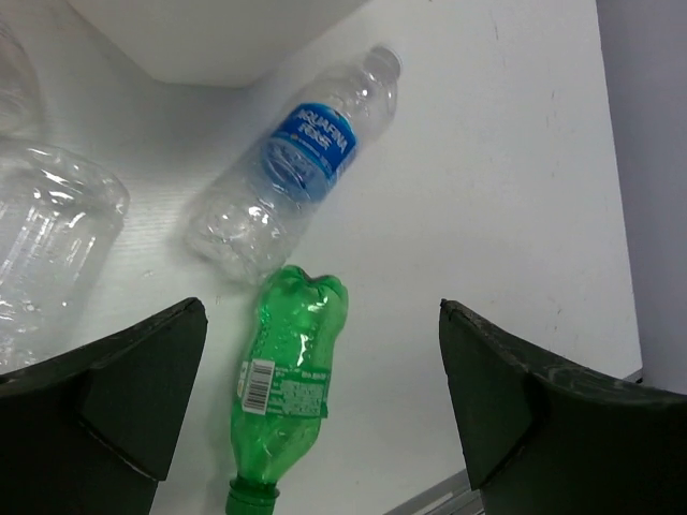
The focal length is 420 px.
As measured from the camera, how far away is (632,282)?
0.681 meters

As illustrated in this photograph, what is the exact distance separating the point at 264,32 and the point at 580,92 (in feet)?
1.870

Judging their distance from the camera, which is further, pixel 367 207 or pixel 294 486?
pixel 367 207

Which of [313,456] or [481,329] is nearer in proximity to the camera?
[481,329]

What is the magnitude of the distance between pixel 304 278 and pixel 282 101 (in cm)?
14.5

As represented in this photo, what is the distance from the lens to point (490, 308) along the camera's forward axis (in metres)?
0.455

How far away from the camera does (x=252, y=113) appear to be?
0.312 m

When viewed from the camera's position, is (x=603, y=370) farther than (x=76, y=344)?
Yes

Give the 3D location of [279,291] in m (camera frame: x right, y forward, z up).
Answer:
(-0.036, 0.276, -0.019)

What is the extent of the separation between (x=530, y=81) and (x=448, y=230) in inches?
10.36

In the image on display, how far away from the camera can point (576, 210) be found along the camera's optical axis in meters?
0.576

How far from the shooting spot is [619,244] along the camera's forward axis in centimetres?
64.2

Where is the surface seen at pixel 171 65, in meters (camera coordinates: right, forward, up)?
(-0.100, 0.253, 0.119)

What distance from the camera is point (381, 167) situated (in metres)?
0.382

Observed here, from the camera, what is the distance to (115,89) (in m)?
0.261

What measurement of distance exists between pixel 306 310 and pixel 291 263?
6.3 centimetres

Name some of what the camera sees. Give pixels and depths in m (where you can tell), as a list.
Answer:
- blue-labelled bottle (296, 161): 0.276 m
- green bottle (288, 376): 0.254 m
- clear bottle (43, 247)

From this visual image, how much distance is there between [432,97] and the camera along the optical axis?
42.6cm
